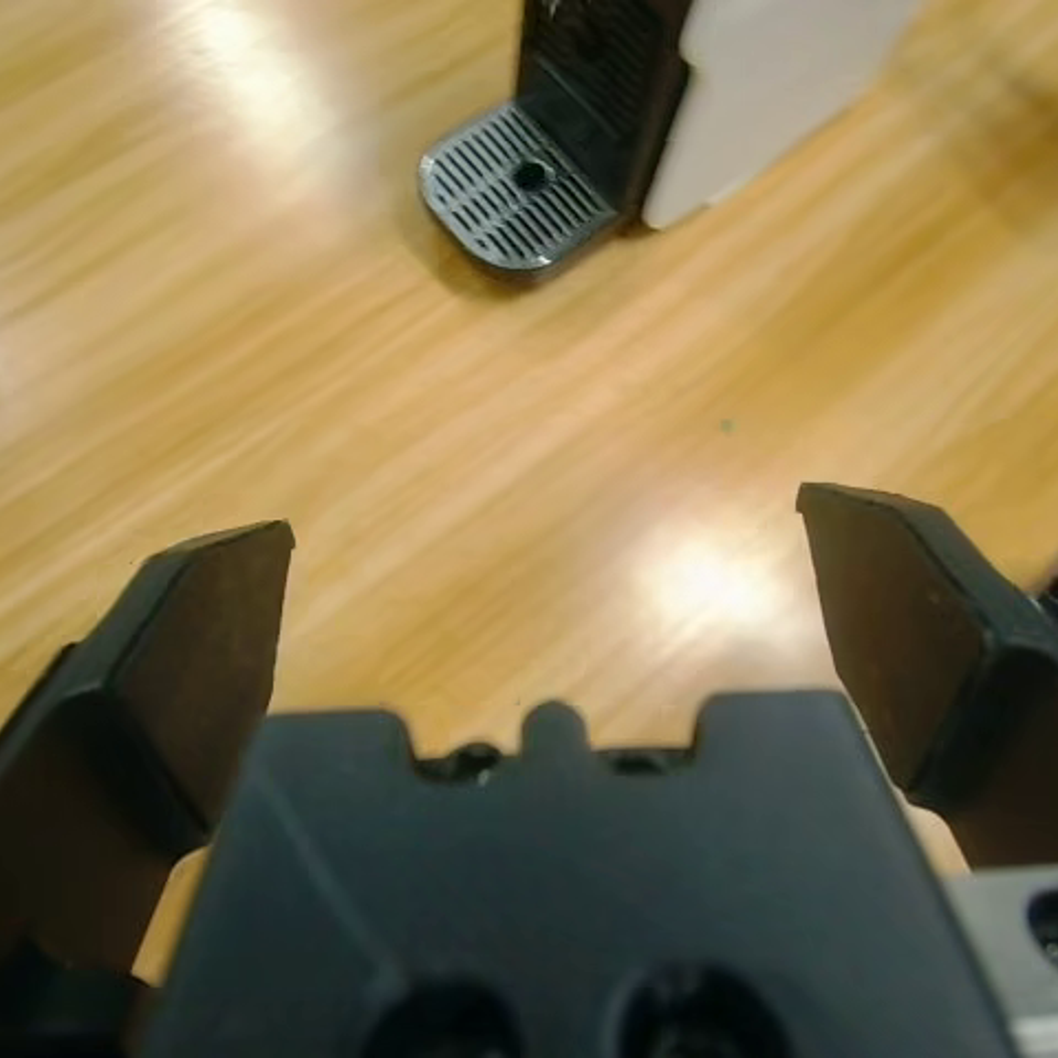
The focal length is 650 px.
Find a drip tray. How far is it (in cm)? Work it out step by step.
Position in the image: (503, 188)
Endpoints: (454, 135), (567, 258)
Span in pixels = √((567 - 454)² + (258 - 135)²) = 167 px
Physical span ≈ 8.5 cm
Distance = focal length × physical span / span in pixels = 650 × 8.5 / 167 = 33.1 cm
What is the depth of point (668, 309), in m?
0.349
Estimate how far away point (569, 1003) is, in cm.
4.0
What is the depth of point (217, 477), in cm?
30.3
